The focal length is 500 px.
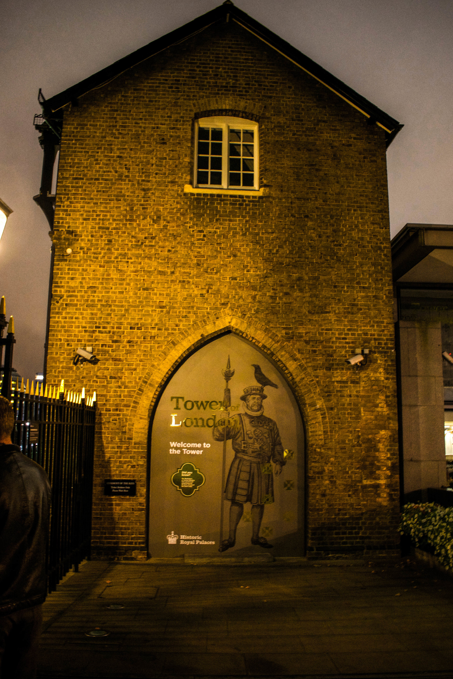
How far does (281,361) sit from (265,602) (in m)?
3.80

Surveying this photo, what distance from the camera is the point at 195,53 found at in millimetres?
9259

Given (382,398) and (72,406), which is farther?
(382,398)

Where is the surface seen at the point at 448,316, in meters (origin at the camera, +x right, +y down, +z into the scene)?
(4.55, -0.48, 10.21)

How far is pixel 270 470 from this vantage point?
851cm

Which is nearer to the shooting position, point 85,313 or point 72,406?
point 72,406

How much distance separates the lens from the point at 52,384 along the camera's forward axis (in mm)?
8031

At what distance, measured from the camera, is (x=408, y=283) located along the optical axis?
33.6 ft

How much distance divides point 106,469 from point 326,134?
7.13 m

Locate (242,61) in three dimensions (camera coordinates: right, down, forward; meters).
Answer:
(0.31, -5.23, 9.34)

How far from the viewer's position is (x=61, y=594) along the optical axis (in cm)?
621

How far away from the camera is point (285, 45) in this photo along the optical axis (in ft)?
30.0

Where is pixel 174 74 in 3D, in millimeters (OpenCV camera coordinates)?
(-952, -4890, 9156)

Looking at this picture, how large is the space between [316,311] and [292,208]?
6.30ft

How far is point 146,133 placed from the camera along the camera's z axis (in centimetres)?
893

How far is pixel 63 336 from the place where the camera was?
329 inches

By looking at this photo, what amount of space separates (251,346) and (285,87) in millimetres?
4919

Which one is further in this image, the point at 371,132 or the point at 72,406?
the point at 371,132

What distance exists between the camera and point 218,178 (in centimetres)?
919

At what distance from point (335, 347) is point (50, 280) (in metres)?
6.57

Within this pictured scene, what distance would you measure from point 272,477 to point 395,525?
2.21m
